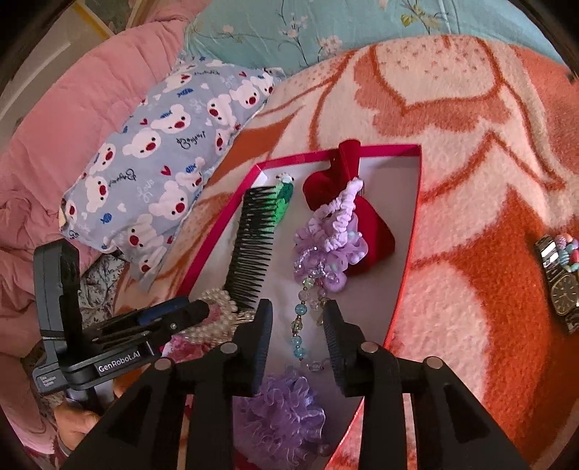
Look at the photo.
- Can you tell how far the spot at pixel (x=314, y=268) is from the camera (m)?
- Roughly 0.158 metres.
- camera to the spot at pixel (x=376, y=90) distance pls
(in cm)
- Roughly 25.3 centimetres.
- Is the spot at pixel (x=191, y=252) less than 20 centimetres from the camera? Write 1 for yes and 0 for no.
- 0
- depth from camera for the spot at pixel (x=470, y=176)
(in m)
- Roughly 0.146 metres.
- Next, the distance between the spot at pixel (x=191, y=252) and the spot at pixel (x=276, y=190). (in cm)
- Roughly 16.9 centimetres.
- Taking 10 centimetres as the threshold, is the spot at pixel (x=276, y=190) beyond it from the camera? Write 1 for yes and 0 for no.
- 1
